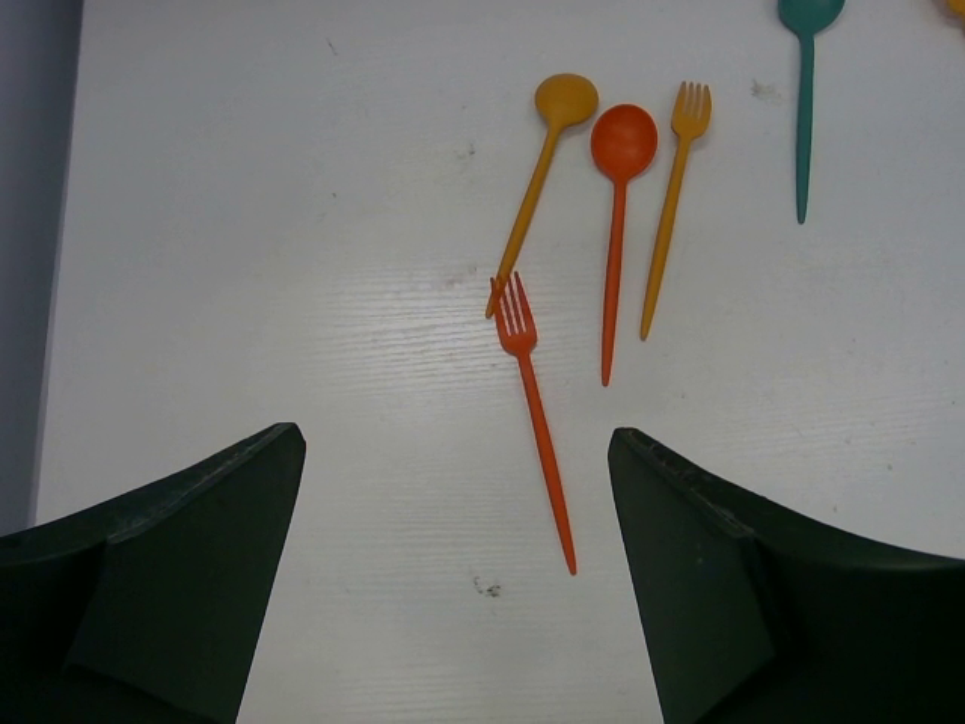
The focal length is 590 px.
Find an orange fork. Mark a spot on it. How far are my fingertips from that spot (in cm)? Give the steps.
Where the fingertips would meet: at (453, 439), depth ≈ 14.9 cm
Orange fork: at (514, 317), depth ≈ 35.7 cm
Ahead = object depth - fingertip depth = 35.7 - 14.9 = 20.8 cm
Right of the fingertips ≈ 2.9 cm
Down from the fingertips ≈ -5.0 cm
Distance = √(ahead² + right² + down²) = √(20.8² + 2.9² + (-5.0)²) = 21.6 cm
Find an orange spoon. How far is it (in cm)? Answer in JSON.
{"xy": [624, 131], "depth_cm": 36.3}
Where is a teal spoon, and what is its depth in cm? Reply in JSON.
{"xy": [799, 21], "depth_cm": 37.6}
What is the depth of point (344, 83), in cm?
40.5
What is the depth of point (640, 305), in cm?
35.5
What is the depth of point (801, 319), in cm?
34.4
